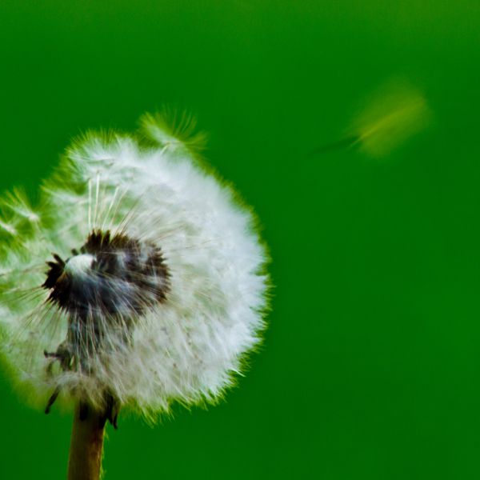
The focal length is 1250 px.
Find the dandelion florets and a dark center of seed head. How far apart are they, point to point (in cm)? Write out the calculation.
Dandelion florets: pixel (125, 276), depth ≈ 17.0 cm
Dark center of seed head: pixel (108, 278), depth ≈ 16.9 cm
Difference across the image ≈ 0.2 cm
Depth difference = 17.0 − 16.9 = 0.1 cm
Distance = √(difference across the image² + depth difference²) = √(0.2² + 0.1²) = 0.2 cm
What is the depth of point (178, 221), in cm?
18.5
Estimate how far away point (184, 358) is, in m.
0.182
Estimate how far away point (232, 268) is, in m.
0.187
